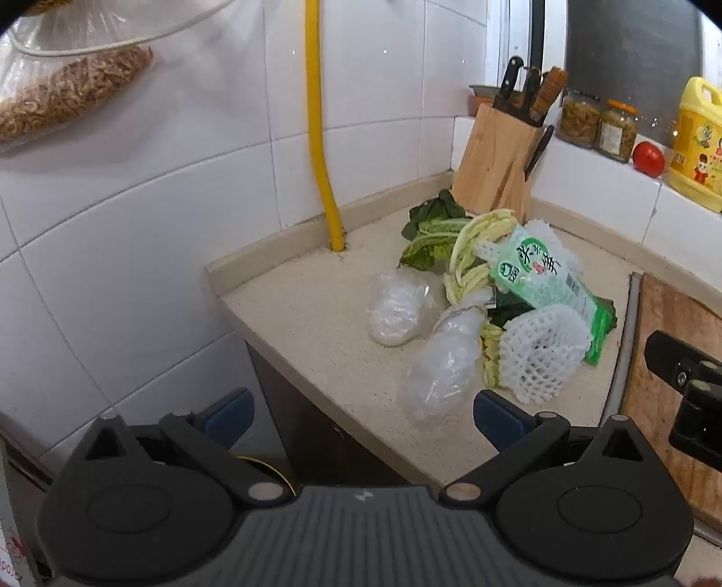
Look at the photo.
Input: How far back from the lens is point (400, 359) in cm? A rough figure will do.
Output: Approximately 32 centimetres.
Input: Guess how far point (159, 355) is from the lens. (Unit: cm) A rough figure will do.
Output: Point (159, 355) sits about 38 centimetres away.
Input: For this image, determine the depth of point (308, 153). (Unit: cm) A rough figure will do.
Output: That's 42 centimetres.
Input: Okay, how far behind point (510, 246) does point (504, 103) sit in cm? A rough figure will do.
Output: It's 14 centimetres deeper.
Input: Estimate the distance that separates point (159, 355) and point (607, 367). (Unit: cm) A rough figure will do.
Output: Best guess: 55 centimetres.
